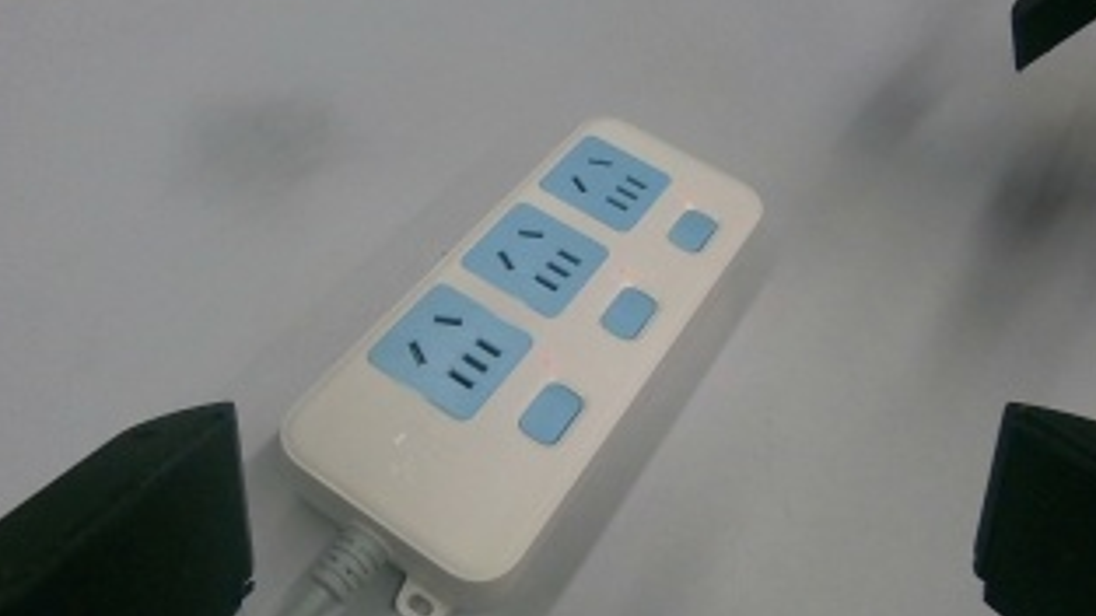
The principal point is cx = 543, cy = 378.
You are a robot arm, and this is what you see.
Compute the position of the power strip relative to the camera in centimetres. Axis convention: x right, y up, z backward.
(-2.5, -1.5, -19.6)

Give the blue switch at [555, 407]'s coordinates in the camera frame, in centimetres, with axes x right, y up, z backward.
(0.3, -0.8, -20.4)

